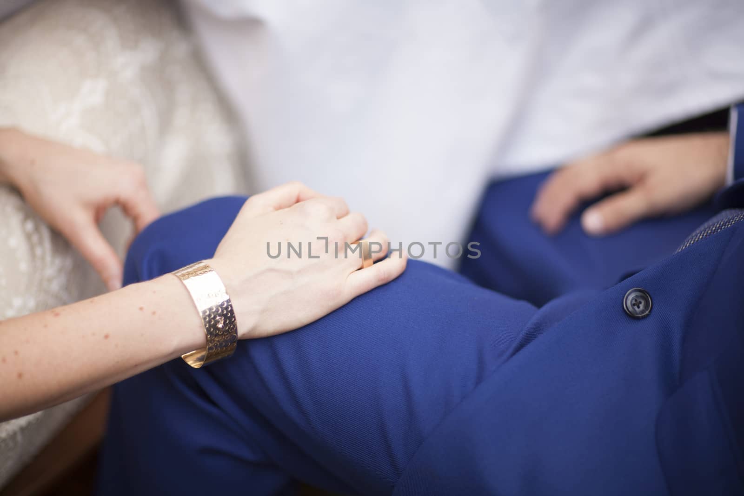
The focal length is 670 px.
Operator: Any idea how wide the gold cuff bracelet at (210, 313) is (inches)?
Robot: Probably around 0.7 inches.
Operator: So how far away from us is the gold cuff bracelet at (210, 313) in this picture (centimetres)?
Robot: Looks like 37.0 centimetres.
